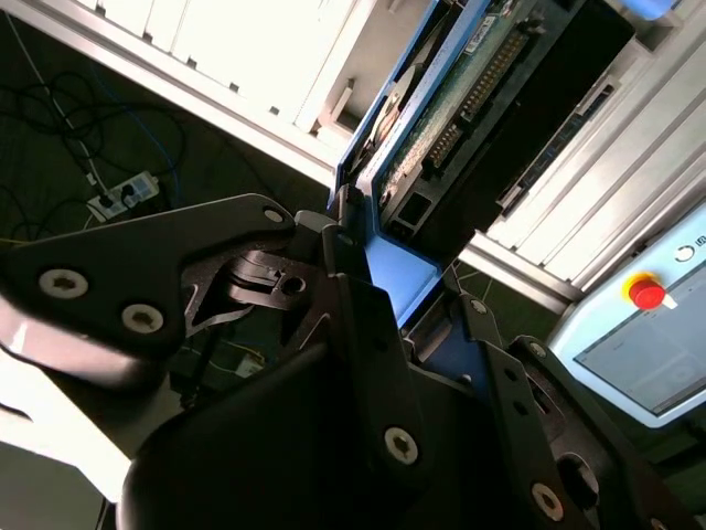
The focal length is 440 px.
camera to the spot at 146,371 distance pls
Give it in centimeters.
6.5 centimeters

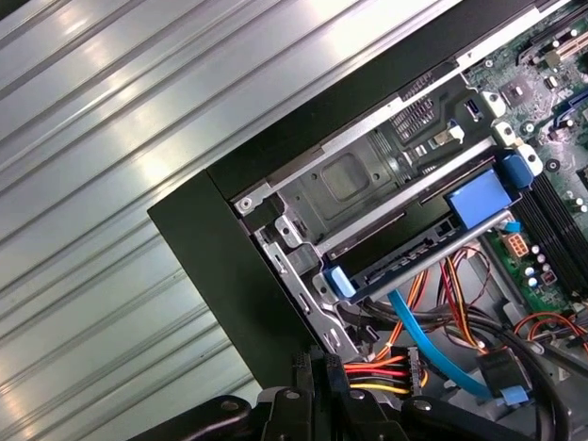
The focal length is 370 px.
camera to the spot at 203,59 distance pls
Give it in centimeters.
35.4 centimeters

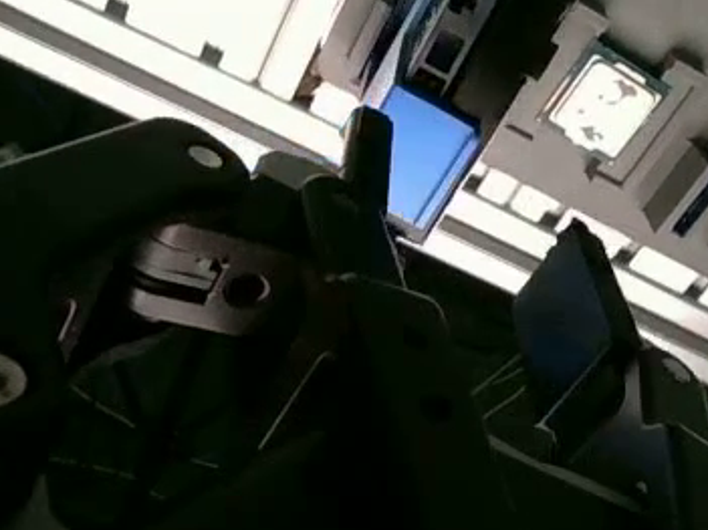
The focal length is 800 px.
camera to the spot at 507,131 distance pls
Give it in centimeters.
30.9 centimeters

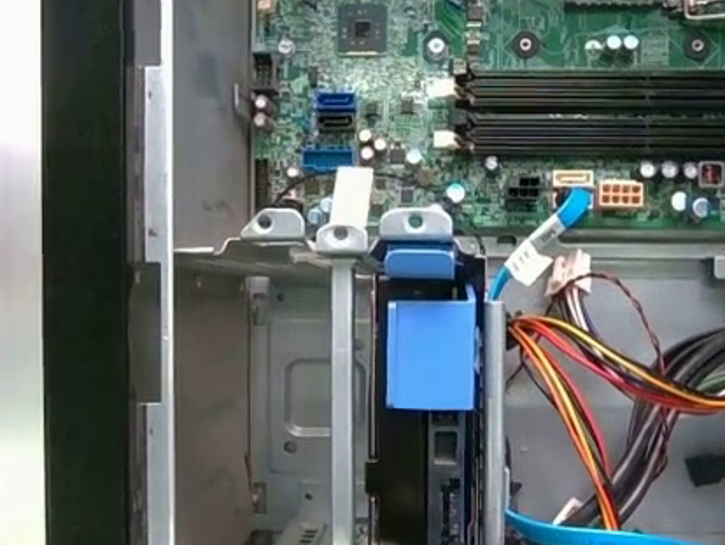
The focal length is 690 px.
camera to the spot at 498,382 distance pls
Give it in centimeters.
17.4 centimeters

